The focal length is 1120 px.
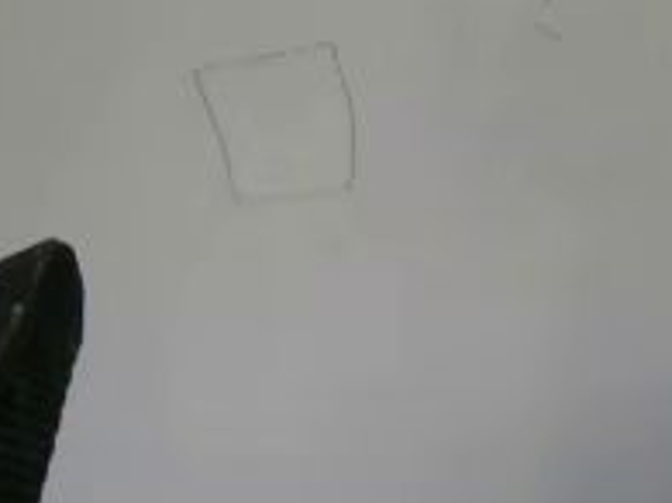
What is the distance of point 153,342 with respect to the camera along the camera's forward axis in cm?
37.5

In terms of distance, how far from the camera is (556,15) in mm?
361

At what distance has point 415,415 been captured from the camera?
35.3cm

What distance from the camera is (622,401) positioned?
0.340m

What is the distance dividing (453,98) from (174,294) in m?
0.113

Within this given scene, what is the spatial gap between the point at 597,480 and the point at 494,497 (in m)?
0.033

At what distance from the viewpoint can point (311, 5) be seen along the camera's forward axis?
1.245ft

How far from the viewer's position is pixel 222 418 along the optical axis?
36.7 cm

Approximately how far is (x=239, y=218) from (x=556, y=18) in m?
0.122

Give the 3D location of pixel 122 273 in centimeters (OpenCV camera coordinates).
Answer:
(-7.1, 0.8, 38.1)

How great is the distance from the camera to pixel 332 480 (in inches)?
14.02

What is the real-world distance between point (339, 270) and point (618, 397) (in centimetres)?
9.8

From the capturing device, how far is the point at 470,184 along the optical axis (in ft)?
1.180

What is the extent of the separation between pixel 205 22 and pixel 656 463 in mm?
208

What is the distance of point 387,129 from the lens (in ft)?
1.207

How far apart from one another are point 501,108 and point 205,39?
0.104 meters

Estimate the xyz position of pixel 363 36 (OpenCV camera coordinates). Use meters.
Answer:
(0.010, -0.071, 0.374)

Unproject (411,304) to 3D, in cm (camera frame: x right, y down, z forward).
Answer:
(2.5, 1.8, 35.8)
